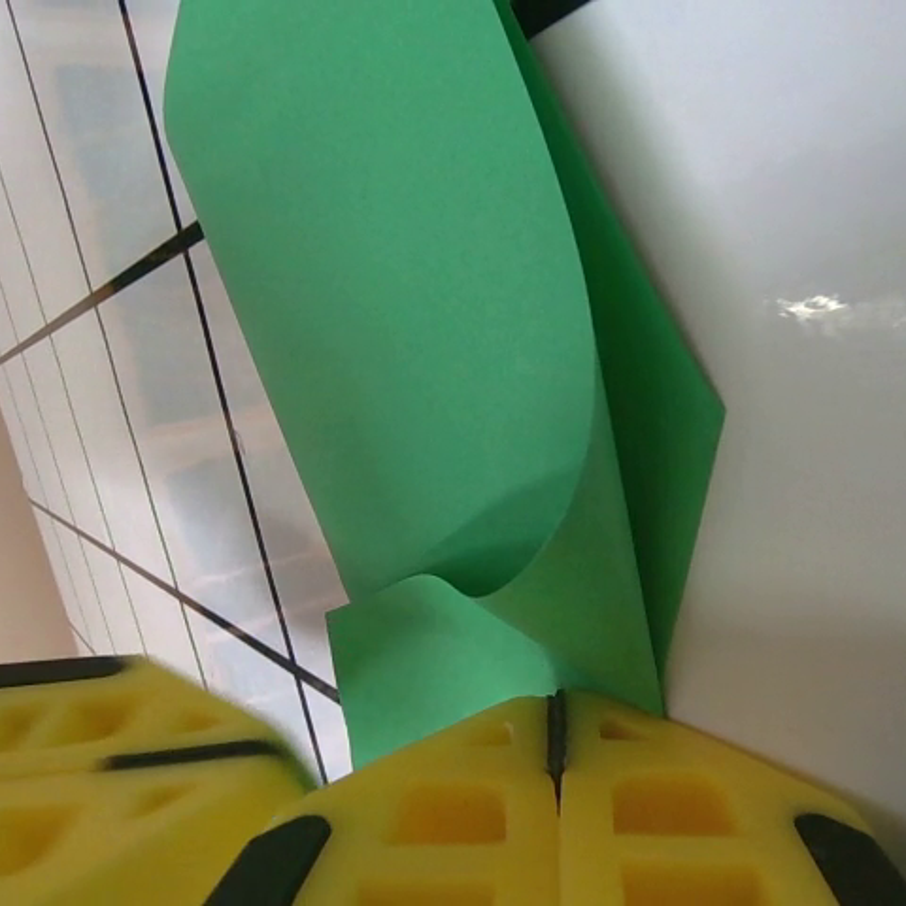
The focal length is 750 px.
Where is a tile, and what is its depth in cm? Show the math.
Pixel: (151, 321)
Edge pixels: (140, 282), (231, 621)
Apparent size = √((231 − 140)² + (621 − 282)²) = 351 px
Physical size ≈ 9.4 cm
Depth = focal length × physical size / apparent size = 750 × 9.4 / 351 = 20.1 cm
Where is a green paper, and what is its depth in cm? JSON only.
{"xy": [423, 255], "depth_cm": 8.9}
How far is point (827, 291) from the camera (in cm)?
5.6
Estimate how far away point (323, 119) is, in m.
0.097
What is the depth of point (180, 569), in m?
0.240
